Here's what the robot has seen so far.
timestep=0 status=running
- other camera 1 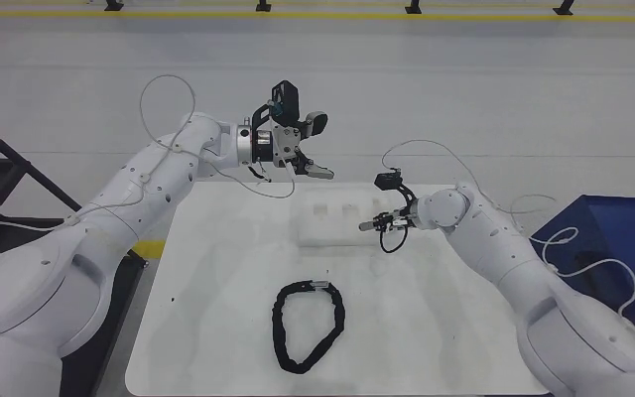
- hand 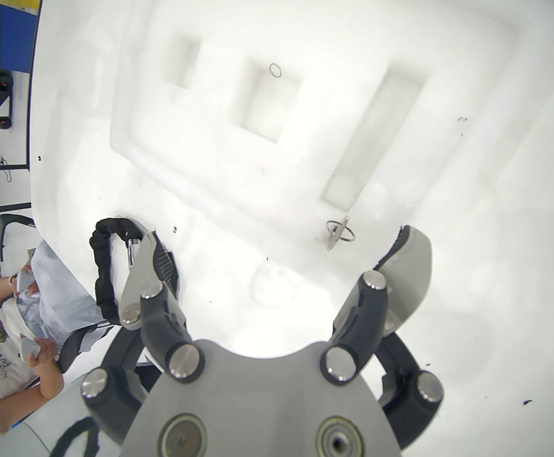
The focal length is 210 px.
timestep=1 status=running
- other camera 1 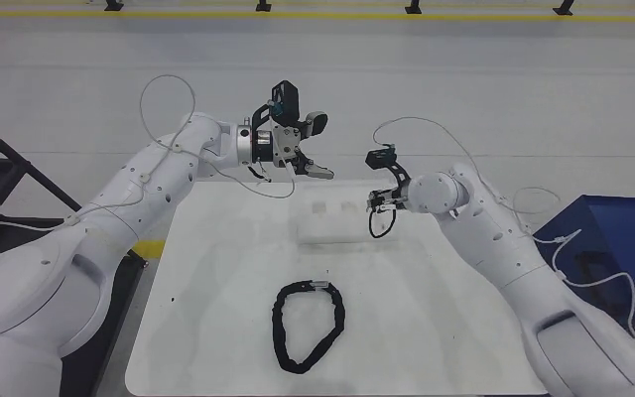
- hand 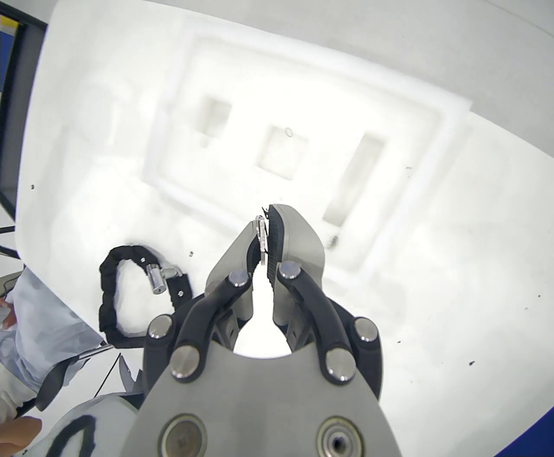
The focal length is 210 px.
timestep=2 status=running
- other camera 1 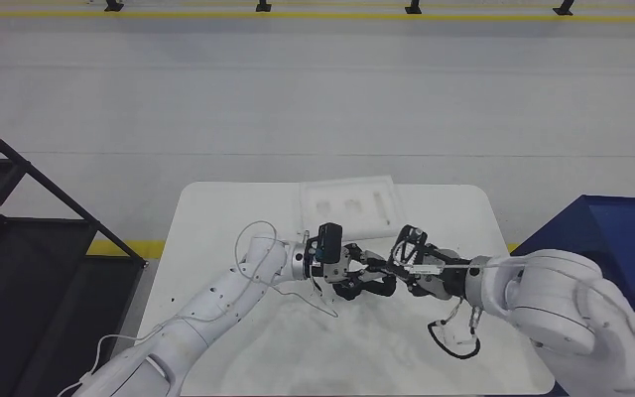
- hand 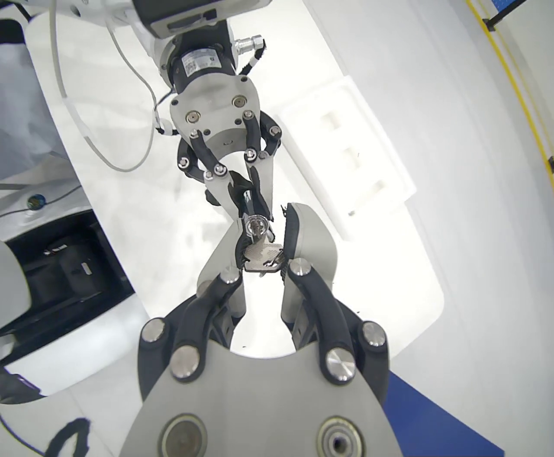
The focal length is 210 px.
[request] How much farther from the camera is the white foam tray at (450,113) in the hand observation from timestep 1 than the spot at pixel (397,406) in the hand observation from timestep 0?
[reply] 10.6 centimetres
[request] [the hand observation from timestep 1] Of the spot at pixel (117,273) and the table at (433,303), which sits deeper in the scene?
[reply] The spot at pixel (117,273)
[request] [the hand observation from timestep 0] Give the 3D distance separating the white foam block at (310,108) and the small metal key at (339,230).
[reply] 8.8 centimetres
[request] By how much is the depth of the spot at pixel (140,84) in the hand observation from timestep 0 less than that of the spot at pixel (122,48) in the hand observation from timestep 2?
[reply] 18.7 centimetres
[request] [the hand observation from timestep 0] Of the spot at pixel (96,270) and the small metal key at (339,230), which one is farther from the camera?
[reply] The spot at pixel (96,270)
